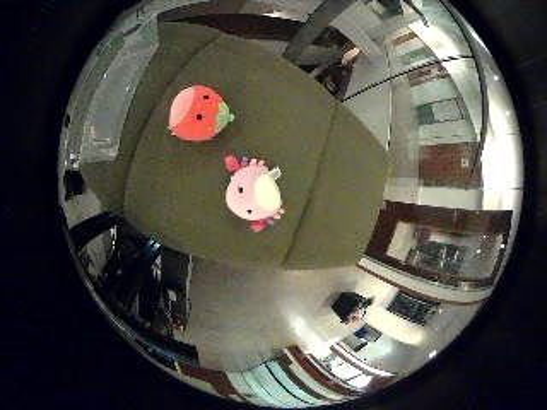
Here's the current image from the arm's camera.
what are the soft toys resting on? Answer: They're on the large olive-green surface.
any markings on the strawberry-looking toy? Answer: Yes, it has small dark eye spots on its front.
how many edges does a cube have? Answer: 12 edges
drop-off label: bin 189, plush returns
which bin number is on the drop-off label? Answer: bin 189
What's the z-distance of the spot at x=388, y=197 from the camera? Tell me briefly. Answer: Estimated at 147.6 centimetres.
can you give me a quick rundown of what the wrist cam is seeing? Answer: It's a round fisheye view of an indoor space, with black around the edges. Two plush toys, one red and one pink, sit on a large olive-green surface. Around it there's a pale floor, glass and some brown-and-white walls.
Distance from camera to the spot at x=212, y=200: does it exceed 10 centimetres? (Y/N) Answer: Y
